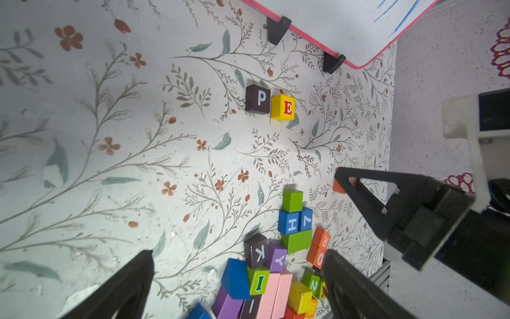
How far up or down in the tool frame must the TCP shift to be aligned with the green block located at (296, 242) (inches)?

down by 5.9

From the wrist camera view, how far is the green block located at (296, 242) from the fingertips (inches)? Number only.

8.5

